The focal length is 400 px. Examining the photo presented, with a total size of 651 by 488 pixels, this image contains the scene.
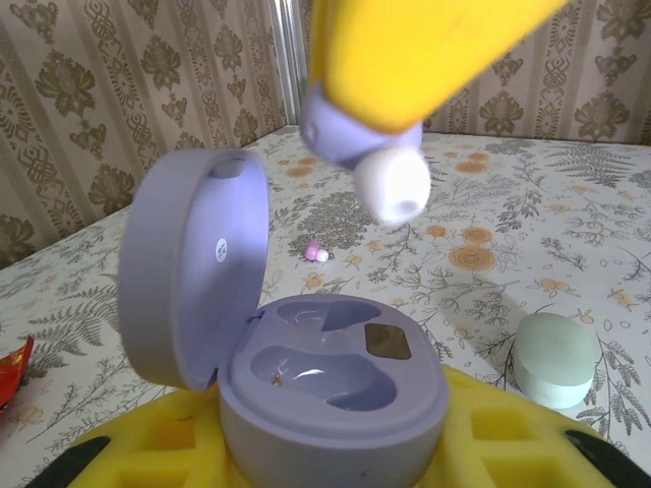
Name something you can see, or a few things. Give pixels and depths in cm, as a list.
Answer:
- shut mint case (551,358): 22.3 cm
- lid (193,269): 7.0 cm
- open lilac case (336,397): 6.5 cm

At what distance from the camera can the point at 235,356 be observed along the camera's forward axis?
6.7cm

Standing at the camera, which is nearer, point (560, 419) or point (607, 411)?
point (560, 419)

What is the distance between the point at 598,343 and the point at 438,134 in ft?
1.535

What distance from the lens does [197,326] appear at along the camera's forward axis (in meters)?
0.069

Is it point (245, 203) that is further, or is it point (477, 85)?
point (477, 85)

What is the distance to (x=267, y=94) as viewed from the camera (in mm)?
767

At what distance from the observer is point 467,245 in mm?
373

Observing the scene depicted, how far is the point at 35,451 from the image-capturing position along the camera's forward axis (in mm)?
234

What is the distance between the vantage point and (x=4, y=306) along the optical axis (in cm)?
36.7

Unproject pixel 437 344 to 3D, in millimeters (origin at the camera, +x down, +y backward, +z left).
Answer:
(69, -273, -75)

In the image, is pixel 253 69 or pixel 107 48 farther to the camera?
pixel 253 69

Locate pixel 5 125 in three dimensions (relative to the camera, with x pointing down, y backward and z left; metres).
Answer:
(-0.128, -0.421, 0.347)

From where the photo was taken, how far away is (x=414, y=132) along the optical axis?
61 millimetres

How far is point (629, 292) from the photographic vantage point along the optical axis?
296 millimetres

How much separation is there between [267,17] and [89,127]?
0.407 meters

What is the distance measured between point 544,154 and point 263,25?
0.534m

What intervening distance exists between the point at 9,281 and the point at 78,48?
281 mm
